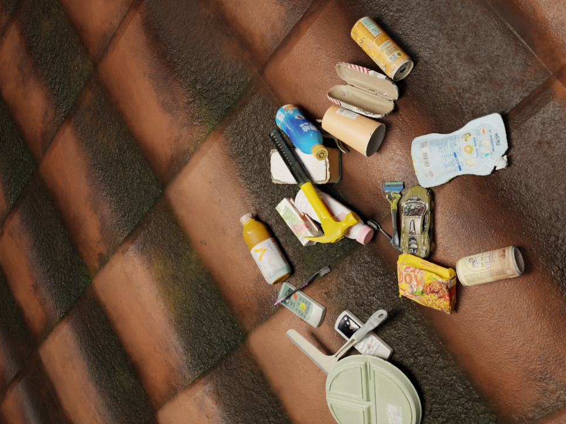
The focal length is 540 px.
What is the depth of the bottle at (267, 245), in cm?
135.0
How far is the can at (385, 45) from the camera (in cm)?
112.9
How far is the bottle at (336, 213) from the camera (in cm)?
122.3
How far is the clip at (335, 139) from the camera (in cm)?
122.9
